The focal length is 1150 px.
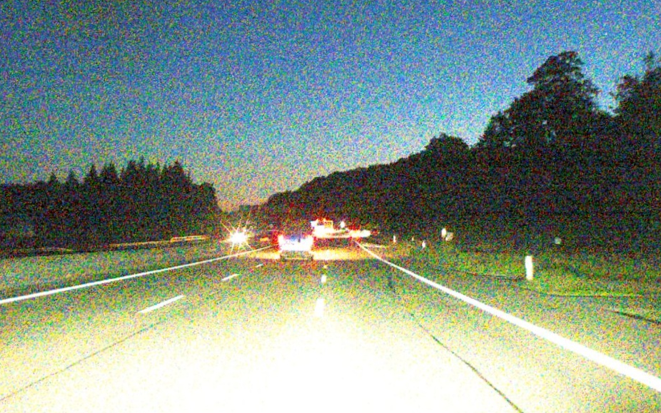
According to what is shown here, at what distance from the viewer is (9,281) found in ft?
111

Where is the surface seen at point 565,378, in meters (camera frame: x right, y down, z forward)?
(2.73, 1.90, 13.32)

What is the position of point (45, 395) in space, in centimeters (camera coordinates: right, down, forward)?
(-280, 177, 1130)

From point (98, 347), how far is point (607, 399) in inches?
304

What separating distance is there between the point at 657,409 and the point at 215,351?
6.95 meters

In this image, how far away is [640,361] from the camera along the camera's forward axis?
15302mm

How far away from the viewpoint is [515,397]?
11642 millimetres

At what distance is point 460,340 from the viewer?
1805 cm

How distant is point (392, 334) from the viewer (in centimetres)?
1916

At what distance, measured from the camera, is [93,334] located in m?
18.6

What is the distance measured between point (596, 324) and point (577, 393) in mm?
9961

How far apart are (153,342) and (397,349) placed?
3.61m

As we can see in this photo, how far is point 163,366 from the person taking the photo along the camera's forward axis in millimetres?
13997

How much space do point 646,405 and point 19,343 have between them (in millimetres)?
9463

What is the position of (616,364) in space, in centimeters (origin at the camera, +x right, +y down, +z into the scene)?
(368, 195, 1478)

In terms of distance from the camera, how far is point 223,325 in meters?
20.7

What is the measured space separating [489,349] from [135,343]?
5.14 meters

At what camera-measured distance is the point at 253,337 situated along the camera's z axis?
18.3m
